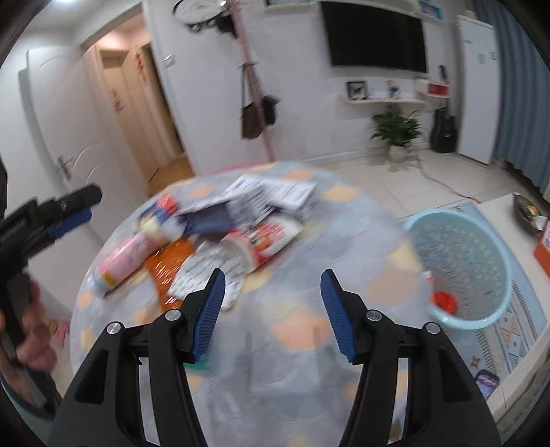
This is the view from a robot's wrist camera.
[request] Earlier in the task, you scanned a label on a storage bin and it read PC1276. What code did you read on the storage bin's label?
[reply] The label on the storage bin read PC1276.
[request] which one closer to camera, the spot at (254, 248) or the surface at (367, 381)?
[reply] surface at (367, 381)
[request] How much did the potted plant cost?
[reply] Can't tell from the photo.
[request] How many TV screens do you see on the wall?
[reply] There is one TV screen on the wall.
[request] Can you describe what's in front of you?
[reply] A table with a patterned top holds a pile of assorted packs and scraps beside a light blue tub, in a bright room with white walls and curtains.
